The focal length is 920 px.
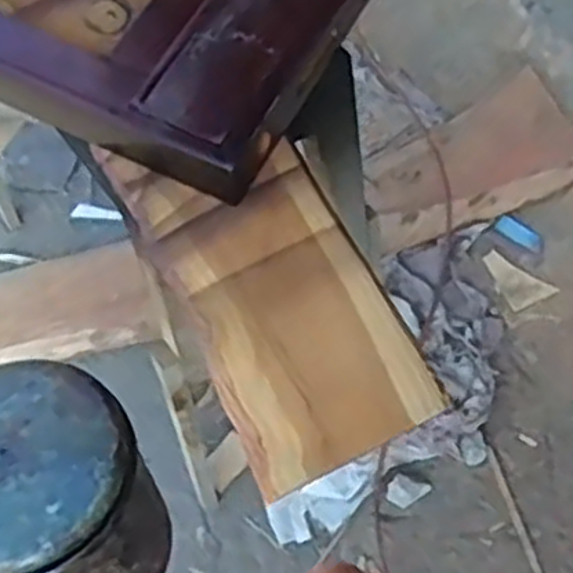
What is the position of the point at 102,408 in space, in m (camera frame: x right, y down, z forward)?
(-0.066, 0.044, 0.328)

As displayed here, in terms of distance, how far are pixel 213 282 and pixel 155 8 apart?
304 millimetres

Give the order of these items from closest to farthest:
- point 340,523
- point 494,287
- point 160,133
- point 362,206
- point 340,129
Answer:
1. point 160,133
2. point 340,129
3. point 362,206
4. point 340,523
5. point 494,287

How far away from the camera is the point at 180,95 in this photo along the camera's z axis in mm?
761

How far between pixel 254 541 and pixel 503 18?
3.461ft

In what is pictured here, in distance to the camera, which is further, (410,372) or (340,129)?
(340,129)

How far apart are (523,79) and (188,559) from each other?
0.99 meters

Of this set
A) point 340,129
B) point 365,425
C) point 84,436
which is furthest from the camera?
point 340,129

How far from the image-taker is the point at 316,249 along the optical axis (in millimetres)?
747

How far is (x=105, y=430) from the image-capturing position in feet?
1.06

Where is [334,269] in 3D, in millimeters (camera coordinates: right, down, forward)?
(39, -13, 739)

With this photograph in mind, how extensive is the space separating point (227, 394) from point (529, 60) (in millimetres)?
1214

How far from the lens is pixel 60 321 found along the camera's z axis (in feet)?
5.18

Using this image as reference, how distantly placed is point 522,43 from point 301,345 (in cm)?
118.5

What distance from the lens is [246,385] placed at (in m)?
0.69

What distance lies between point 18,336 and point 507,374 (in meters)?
0.82

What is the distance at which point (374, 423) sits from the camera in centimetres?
68.0

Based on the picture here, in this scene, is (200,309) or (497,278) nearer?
(200,309)

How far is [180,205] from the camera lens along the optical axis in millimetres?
766

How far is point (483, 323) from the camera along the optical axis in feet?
4.99

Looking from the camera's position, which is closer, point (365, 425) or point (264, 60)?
point (365, 425)

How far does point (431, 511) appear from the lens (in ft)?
4.61

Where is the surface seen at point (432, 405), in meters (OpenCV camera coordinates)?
(0.108, 0.088, 0.684)
